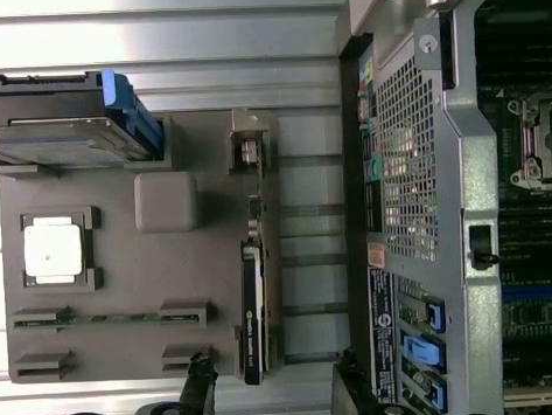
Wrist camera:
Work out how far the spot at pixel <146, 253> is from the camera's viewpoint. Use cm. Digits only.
35.6
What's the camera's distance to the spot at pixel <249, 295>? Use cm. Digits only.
28.6
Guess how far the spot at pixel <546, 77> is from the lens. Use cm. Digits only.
36.9
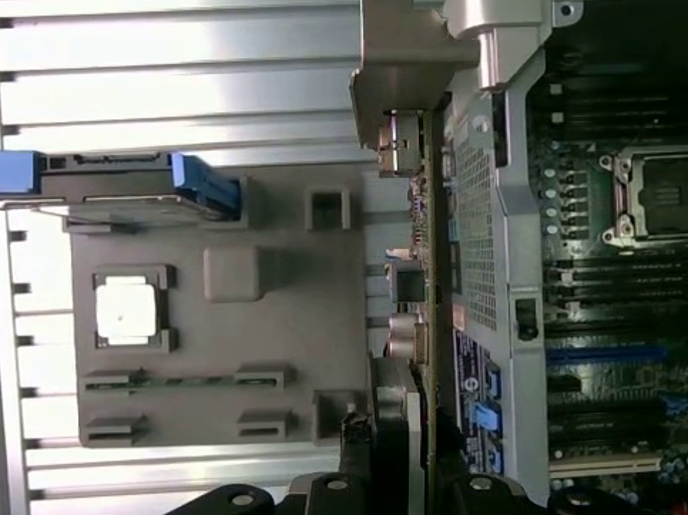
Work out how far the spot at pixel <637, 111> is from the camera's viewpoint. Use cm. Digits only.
40.5
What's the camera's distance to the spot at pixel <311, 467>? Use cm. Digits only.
43.3
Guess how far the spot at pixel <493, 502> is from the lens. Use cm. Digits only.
9.9
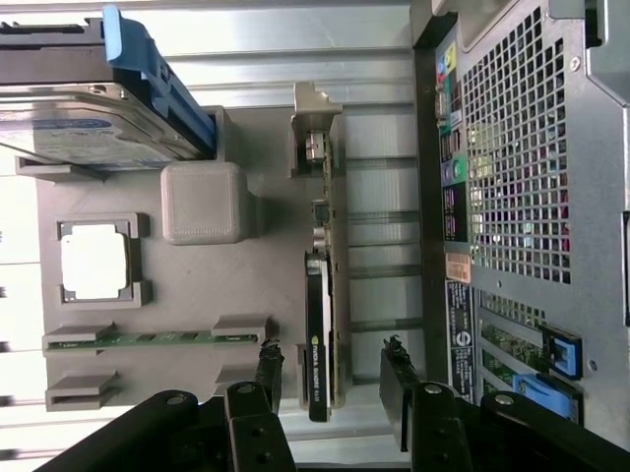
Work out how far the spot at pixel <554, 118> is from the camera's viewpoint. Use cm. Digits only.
14.7
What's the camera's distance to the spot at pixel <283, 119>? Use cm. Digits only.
27.6
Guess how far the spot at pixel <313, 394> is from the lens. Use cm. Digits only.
20.8
